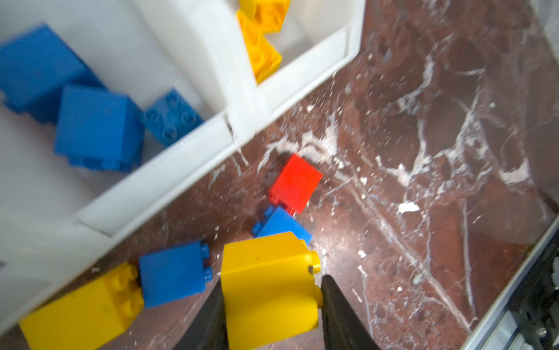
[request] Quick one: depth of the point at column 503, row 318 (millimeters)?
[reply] 231 millimeters
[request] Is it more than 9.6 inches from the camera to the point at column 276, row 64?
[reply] no
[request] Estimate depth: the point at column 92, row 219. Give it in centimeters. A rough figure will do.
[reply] 10 centimeters
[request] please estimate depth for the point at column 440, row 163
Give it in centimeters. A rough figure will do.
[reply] 23 centimeters
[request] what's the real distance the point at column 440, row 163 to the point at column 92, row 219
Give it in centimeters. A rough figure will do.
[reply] 32 centimeters
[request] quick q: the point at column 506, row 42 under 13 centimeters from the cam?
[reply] no
